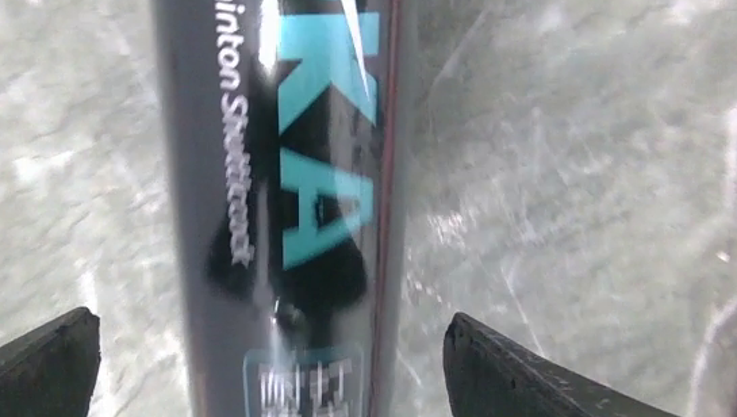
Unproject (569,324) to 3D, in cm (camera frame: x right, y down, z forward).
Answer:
(7.3, 4.3, 22.0)

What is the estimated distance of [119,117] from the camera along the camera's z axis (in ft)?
0.632

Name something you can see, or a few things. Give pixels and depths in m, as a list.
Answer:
- tube [299, 180]: 0.133 m

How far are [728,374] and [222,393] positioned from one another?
0.186 meters

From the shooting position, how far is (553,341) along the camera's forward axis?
0.223 metres

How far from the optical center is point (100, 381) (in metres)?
0.230

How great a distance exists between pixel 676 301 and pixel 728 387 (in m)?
0.044

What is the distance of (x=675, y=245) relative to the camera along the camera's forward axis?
0.210 meters

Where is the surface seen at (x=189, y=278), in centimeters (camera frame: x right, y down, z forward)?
(-4.8, 1.9, 15.2)

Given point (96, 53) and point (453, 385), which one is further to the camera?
point (96, 53)

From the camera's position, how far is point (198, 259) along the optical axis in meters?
0.147

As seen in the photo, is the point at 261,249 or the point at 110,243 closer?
the point at 261,249

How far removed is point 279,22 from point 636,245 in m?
0.149

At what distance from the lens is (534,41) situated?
18.7 cm

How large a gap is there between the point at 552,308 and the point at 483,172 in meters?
0.058

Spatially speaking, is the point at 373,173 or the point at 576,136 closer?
the point at 373,173

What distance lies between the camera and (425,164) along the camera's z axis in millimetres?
199

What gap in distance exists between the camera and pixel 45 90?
0.189 meters
